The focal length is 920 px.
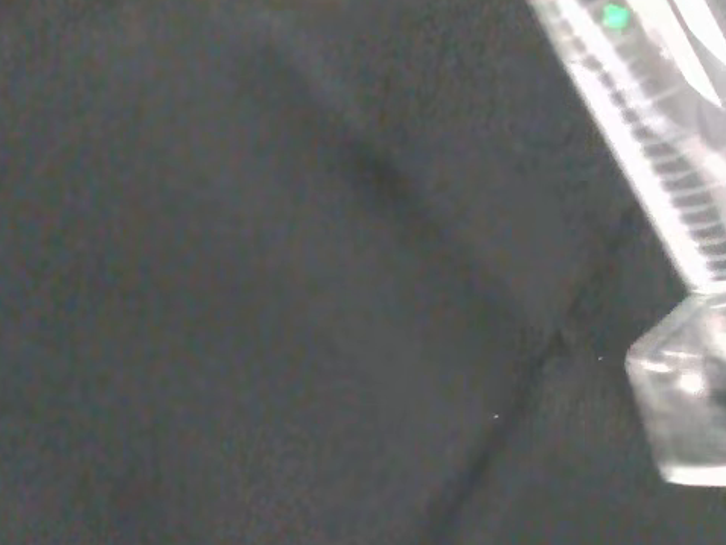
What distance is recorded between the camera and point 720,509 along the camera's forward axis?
0.308 m

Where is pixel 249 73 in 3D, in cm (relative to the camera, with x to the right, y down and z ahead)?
(-3.0, -5.3, 24.6)

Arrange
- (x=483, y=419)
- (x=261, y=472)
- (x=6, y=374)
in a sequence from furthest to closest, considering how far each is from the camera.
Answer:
(x=483, y=419) > (x=261, y=472) > (x=6, y=374)

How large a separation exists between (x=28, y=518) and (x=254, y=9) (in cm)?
14.1

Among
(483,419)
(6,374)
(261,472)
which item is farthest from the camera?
(483,419)

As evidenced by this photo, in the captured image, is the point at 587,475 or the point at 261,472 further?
the point at 587,475

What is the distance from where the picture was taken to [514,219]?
0.283 meters

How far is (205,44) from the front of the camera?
24.1 cm

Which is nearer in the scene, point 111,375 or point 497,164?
point 111,375

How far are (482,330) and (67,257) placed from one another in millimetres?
120

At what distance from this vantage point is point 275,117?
0.248 m

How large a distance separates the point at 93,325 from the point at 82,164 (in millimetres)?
39

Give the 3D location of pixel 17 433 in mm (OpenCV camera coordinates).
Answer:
(-78, 36, 205)

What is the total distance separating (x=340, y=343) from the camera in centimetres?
24.8

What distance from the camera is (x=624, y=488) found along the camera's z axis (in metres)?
0.290

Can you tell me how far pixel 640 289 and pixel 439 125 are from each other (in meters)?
0.088

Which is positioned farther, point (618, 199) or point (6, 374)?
point (618, 199)

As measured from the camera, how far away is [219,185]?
237 mm

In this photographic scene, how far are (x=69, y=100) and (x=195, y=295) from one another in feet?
0.182

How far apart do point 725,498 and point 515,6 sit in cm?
17.3

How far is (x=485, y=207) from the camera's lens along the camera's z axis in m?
0.278

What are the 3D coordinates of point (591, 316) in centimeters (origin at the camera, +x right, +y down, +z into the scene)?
(7.1, 1.4, 29.3)

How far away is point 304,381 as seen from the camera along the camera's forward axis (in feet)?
0.792
